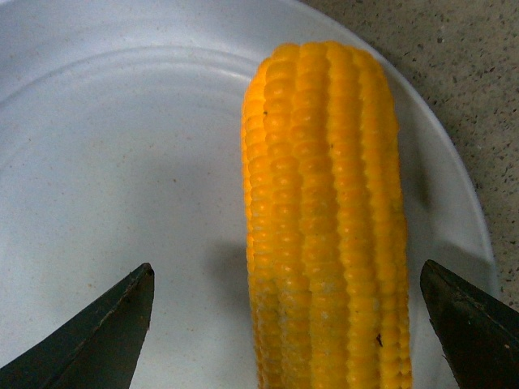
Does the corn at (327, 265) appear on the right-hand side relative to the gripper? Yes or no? yes
